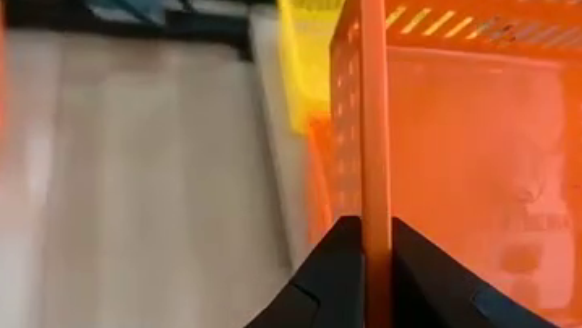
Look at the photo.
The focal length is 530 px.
> hey which is further back, the point at <81, 30> or the point at <453, 56>
Looks like the point at <81, 30>.
> For the point at <26, 306> and the point at <213, 168>, which is farther from the camera?
I think the point at <213, 168>.
> What's the camera's distance to the point at <42, 200>? A rough figure will do.
The depth is 34 cm.
